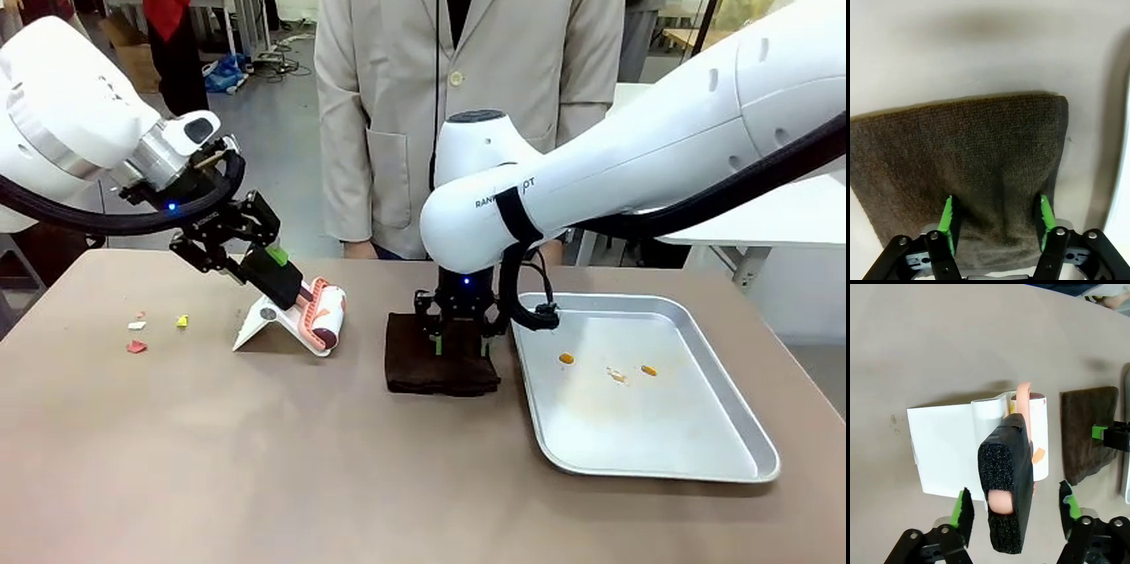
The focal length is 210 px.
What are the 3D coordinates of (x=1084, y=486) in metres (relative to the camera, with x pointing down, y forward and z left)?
(0.127, 0.388, -0.192)

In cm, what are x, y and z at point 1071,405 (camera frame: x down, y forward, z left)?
(-3.1, 32.3, -13.1)

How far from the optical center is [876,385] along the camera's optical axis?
20.7 centimetres

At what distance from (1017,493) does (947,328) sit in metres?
0.203

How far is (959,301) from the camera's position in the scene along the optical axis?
0.234m

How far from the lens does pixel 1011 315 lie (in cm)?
26.8

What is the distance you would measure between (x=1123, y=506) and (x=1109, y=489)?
0.148 m

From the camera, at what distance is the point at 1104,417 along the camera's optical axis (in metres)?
0.366

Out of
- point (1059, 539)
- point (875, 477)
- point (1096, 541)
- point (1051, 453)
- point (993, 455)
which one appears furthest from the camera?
point (1059, 539)

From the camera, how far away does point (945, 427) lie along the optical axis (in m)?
0.209

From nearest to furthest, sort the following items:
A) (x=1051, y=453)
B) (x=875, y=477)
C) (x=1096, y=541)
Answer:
(x=1096, y=541), (x=875, y=477), (x=1051, y=453)

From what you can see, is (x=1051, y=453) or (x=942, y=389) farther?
(x=1051, y=453)

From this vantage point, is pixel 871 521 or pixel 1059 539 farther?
pixel 1059 539

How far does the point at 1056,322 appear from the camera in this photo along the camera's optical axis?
0.304 m

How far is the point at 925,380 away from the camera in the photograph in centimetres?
23.1

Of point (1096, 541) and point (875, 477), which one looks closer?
point (1096, 541)

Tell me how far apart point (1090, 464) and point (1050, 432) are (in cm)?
11.8

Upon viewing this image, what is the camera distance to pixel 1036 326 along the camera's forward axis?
288 millimetres

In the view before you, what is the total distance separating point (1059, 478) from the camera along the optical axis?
34.8cm

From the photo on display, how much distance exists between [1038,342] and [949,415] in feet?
0.593

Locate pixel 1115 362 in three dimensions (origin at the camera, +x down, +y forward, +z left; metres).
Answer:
(-0.133, 0.387, -0.268)

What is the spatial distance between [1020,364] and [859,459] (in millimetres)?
239

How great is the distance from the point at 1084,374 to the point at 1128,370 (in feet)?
0.597
